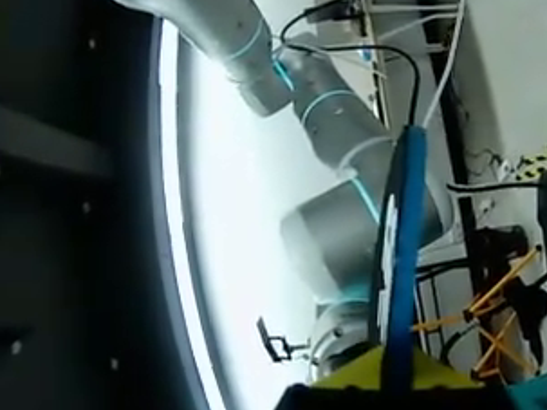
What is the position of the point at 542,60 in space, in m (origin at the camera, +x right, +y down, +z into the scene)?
(1.310, -0.775, 1.482)

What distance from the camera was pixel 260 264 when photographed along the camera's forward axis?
3152 millimetres

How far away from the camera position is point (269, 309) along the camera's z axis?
10.230ft

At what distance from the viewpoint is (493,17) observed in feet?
6.264

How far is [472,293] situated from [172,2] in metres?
3.177

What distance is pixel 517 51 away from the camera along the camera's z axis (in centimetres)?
172.5

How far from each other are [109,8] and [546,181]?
13.545 ft

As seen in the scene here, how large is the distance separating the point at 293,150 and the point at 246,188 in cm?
50.3

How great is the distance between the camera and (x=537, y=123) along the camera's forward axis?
167.6cm

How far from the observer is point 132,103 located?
3.205 metres

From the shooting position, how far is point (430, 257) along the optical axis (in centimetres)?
293.0

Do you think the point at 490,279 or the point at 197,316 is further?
the point at 197,316

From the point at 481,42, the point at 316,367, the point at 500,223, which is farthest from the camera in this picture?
the point at 500,223

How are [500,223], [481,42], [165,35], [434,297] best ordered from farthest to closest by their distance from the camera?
[165,35]
[434,297]
[500,223]
[481,42]

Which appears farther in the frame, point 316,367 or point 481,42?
point 481,42

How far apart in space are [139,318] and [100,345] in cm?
44.4

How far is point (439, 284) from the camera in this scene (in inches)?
113.03

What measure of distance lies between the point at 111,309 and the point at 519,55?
3587mm

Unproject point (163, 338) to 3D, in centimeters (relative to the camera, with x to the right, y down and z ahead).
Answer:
(-98.8, 108.0, 299.6)

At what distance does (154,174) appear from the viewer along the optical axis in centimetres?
301.3

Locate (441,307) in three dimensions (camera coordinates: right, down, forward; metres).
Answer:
(1.359, 0.867, 2.850)

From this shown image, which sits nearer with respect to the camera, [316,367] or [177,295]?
[316,367]

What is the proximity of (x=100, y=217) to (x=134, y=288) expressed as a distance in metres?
0.687
